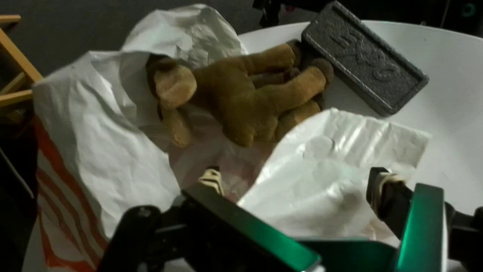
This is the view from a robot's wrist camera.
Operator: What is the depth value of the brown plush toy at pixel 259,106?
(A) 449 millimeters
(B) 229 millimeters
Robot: (B)
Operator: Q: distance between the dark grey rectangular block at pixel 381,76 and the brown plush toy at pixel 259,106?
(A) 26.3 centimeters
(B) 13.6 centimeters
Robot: (B)
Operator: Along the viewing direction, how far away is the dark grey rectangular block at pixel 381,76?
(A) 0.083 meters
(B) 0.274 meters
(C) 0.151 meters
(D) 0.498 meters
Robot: (B)
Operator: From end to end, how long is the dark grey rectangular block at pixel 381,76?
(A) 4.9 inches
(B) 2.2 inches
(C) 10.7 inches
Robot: (A)
